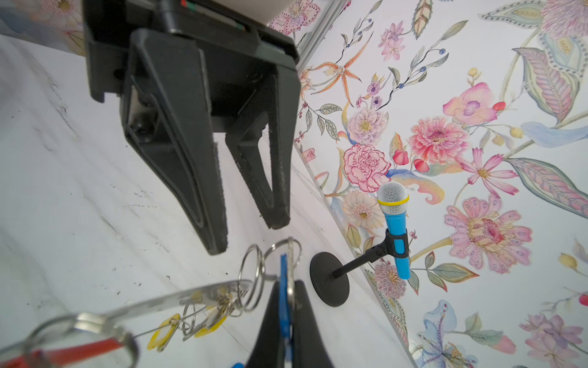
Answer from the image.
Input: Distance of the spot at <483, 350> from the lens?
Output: 45.5 cm.
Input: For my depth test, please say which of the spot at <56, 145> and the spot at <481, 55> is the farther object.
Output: The spot at <481, 55>.
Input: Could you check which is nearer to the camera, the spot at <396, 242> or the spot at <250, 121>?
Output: The spot at <250, 121>.
